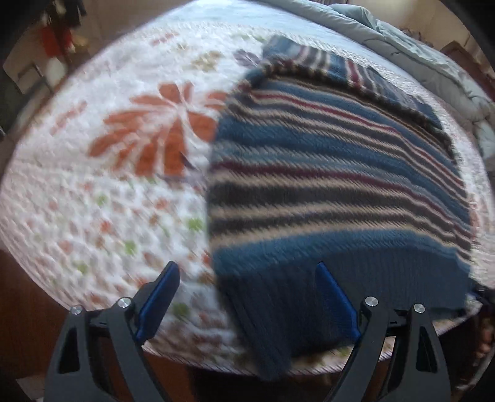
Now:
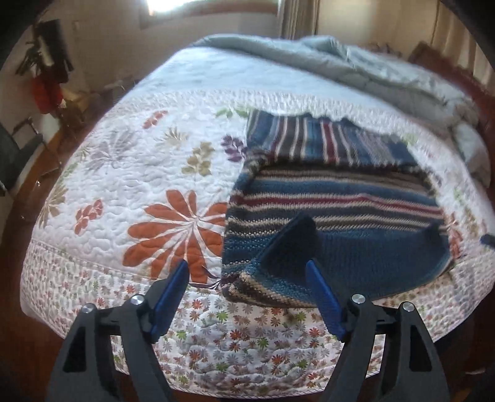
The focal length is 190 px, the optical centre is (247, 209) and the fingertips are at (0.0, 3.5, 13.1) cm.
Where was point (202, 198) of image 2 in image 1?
[200, 88]
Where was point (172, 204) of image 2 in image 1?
[163, 93]
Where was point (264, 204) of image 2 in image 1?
[276, 99]
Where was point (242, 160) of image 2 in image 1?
[254, 66]
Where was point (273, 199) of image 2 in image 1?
[286, 97]
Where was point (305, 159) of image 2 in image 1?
[328, 75]
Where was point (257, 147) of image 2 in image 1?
[273, 54]
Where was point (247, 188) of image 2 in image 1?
[256, 83]
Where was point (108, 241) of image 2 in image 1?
[81, 134]
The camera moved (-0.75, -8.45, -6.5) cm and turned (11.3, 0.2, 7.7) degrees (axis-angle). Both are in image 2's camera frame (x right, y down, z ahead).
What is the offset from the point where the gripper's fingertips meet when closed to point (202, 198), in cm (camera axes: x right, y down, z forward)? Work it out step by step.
In image 1: (200, 88)
Lens distortion: too large to triangulate
Depth ≈ 29.1 cm
Right of the camera ≈ -7.1 cm
Down from the camera ≈ -1.8 cm
Offset = (right, down, depth) − fingertips = (-7.1, -1.8, 29.1) − (0.0, 3.5, 13.1) = (-7.1, -5.3, 16.0) cm
Between the fingers? no
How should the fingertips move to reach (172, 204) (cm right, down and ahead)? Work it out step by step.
In image 1: (163, 93)
Lens distortion: too large to triangulate
Depth ≈ 28.4 cm
Right of the camera ≈ -11.9 cm
Down from the camera ≈ -0.8 cm
Offset = (right, down, depth) − fingertips = (-11.9, -0.8, 28.4) − (0.0, 3.5, 13.1) = (-11.9, -4.3, 15.3) cm
Between the fingers? no
